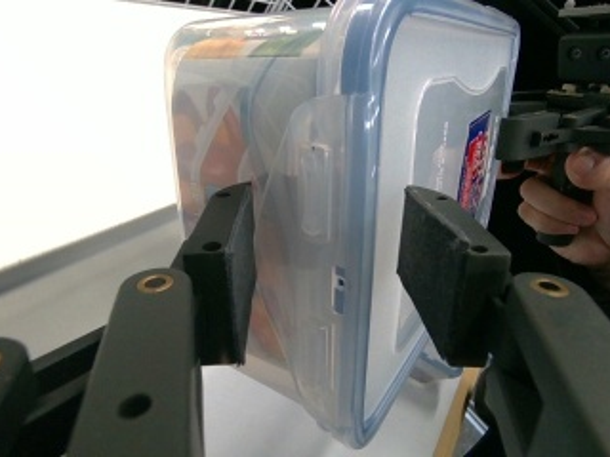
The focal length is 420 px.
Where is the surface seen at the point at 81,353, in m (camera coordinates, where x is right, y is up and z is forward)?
(-0.039, -0.022, 0.072)

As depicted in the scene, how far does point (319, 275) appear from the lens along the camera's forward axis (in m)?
0.122

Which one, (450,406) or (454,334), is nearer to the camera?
(454,334)

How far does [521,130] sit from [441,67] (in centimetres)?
9.0

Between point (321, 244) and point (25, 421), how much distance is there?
0.254 feet

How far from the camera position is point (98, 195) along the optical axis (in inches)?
15.29

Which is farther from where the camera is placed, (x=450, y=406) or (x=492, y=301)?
(x=450, y=406)

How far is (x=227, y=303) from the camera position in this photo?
0.271ft

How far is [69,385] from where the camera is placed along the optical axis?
0.067 meters

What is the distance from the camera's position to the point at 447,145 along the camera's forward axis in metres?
0.180

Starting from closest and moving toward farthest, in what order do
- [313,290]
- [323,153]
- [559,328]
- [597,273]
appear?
[559,328] < [323,153] < [313,290] < [597,273]

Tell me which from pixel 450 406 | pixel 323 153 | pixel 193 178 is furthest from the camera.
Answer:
pixel 450 406

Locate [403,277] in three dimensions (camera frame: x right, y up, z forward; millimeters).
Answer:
(27, -14, 116)

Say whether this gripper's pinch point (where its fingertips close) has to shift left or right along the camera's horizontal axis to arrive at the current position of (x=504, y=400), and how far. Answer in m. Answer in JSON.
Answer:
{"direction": "right", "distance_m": 0.027}

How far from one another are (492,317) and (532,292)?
0.010 metres

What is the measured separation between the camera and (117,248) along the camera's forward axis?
1.187ft

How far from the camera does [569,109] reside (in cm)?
27.4

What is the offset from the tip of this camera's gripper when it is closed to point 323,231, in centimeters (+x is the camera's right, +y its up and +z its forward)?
(-0.4, 0.1, 0.3)

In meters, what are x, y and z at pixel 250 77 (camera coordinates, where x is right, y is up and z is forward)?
(-0.016, 0.045, 0.122)

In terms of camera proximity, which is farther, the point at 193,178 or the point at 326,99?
the point at 193,178

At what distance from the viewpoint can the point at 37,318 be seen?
11.46 inches

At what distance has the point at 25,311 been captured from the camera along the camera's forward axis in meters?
0.290

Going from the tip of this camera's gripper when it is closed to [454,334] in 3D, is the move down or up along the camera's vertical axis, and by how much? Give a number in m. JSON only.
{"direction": "down", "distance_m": 0.020}

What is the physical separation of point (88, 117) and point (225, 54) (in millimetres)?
392

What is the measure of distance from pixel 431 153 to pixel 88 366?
0.140m

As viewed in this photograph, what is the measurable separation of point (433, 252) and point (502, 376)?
29 mm

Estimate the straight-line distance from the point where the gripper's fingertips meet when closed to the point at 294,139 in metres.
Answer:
0.029
